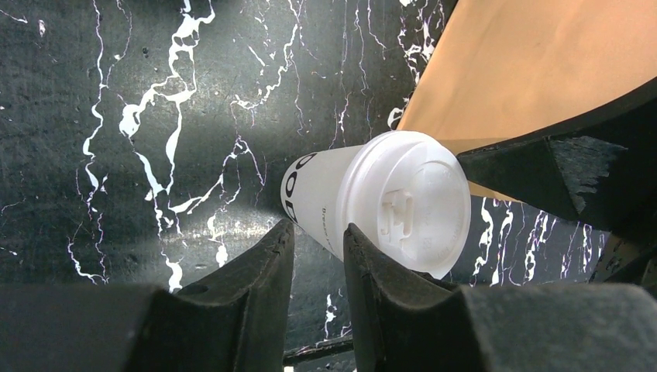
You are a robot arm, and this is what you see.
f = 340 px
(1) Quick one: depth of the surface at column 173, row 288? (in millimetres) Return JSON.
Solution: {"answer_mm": 235}
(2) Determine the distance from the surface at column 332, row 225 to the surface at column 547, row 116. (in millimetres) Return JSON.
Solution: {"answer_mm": 146}
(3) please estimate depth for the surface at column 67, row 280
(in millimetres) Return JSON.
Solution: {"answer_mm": 204}
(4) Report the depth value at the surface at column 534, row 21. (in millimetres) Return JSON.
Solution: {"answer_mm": 241}
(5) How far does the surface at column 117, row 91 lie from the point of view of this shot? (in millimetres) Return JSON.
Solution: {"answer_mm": 205}
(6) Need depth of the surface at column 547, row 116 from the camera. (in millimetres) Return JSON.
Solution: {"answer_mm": 198}
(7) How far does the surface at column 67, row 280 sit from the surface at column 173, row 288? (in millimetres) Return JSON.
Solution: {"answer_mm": 62}
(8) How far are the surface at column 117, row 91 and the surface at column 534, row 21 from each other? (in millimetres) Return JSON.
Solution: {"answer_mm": 290}
